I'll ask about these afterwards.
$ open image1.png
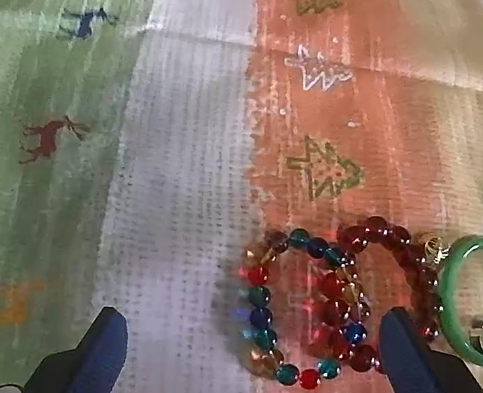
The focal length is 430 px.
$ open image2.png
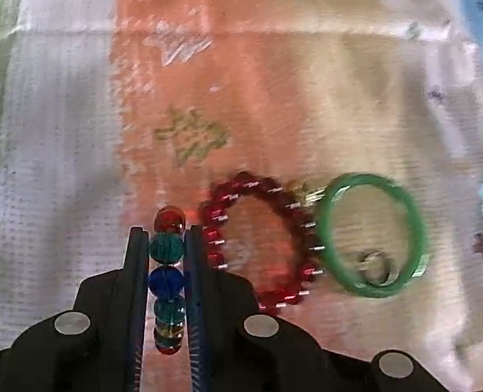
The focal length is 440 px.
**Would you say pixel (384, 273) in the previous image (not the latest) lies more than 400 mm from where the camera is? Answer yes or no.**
No

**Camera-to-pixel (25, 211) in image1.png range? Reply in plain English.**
The distance between the lens and pixel (25, 211) in image1.png is 179 mm.

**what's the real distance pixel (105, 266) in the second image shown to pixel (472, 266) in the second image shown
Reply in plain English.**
The 3D distance between pixel (105, 266) in the second image shown and pixel (472, 266) in the second image shown comes to 227 mm.

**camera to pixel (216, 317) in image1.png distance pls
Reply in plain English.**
The camera sees pixel (216, 317) in image1.png at a depth of 176 mm.

